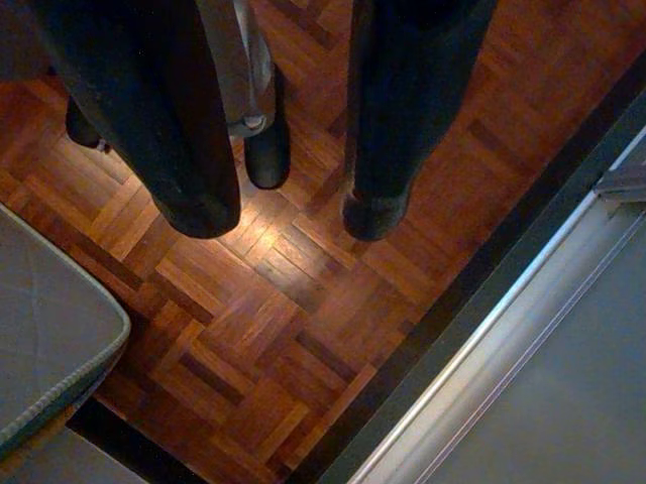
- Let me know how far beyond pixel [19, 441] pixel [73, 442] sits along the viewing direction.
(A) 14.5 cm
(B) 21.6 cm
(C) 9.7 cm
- (B)
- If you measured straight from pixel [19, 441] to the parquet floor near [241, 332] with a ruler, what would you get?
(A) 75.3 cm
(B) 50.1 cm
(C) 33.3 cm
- (C)
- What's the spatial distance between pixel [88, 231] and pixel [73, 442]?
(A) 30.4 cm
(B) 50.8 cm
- (A)
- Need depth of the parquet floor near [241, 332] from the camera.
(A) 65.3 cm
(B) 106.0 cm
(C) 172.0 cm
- (A)
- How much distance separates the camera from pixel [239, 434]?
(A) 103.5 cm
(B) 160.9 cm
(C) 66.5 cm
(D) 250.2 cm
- (C)
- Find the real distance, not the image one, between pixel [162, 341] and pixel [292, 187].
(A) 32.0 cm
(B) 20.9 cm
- (A)
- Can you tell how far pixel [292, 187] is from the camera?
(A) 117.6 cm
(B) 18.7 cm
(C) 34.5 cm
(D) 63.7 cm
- (D)
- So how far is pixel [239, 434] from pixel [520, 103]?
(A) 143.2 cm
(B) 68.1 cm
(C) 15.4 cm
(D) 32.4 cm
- (B)
